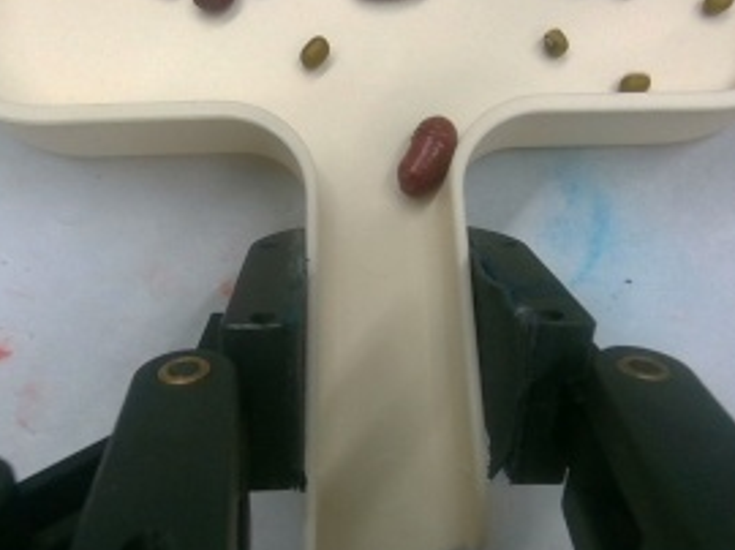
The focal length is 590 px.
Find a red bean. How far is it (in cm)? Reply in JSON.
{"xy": [426, 162], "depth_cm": 10.0}
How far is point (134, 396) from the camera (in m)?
0.066
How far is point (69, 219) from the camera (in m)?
0.116
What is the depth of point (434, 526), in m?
0.093
